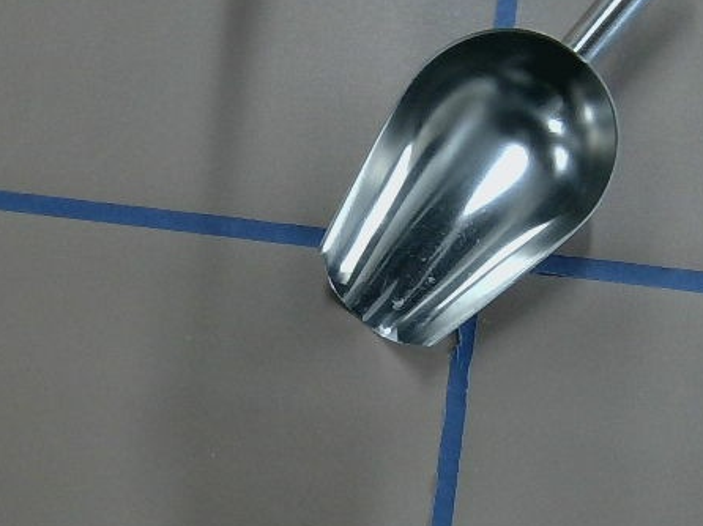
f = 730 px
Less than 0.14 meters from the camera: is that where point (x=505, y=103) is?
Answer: No
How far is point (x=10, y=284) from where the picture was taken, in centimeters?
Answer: Estimated at 37.1 centimeters.
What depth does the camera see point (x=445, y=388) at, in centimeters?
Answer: 34.3 centimeters.
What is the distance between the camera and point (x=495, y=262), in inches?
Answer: Its depth is about 12.8 inches.
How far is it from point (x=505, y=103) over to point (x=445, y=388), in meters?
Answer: About 0.134 meters apart.
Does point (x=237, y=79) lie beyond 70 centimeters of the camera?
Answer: No
